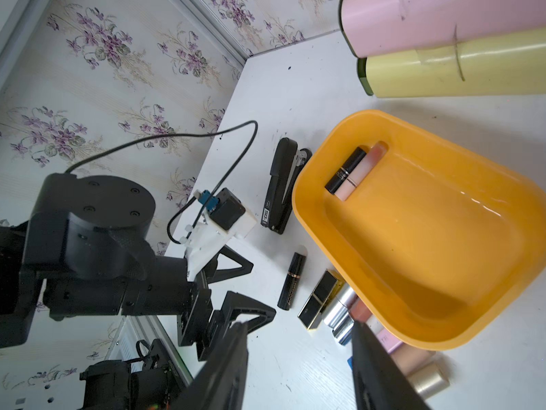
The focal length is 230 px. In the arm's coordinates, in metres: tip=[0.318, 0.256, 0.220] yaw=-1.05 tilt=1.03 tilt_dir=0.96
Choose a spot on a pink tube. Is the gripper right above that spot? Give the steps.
Pink tube: pixel (377, 151)
Spot straight below the gripper: (394, 325)
Gap right in the picture: about 0.002 m
Gap up in the picture: about 0.202 m
Picture right, in the arm's axes = (cos(yaw), sin(yaw)) = (cos(-1.05), sin(-1.05)) = (0.498, -0.867)
Picture up, in the arm's axes = (-sin(yaw), cos(yaw)) = (0.867, 0.498)
Move = gap right * picture right + gap up * picture up = 0.002 * (0.498, -0.867) + 0.202 * (0.867, 0.498) = (0.176, 0.099) m
Goal = tip + move = (0.318, 0.256) + (0.176, 0.099) = (0.494, 0.355) m
Distance to move = sqrt(0.176^2 + 0.099^2) = 0.202 m
Lined up (within 0.02 m)? 0.202 >= 0.02, so no
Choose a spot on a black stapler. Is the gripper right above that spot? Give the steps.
Black stapler: pixel (289, 161)
Spot straight below the gripper: (394, 325)
Gap right in the picture: about -0.136 m
Gap up in the picture: about 0.227 m
Picture right, in the arm's axes = (cos(yaw), sin(yaw)) = (cos(-1.05), sin(-1.05)) = (0.498, -0.867)
Picture up, in the arm's axes = (-sin(yaw), cos(yaw)) = (0.867, 0.498)
Move = gap right * picture right + gap up * picture up = -0.136 * (0.498, -0.867) + 0.227 * (0.867, 0.498) = (0.129, 0.231) m
Goal = tip + move = (0.318, 0.256) + (0.129, 0.231) = (0.447, 0.487) m
Distance to move = sqrt(0.129^2 + 0.231^2) = 0.265 m
Lined up (within 0.02 m)? 0.265 >= 0.02, so no
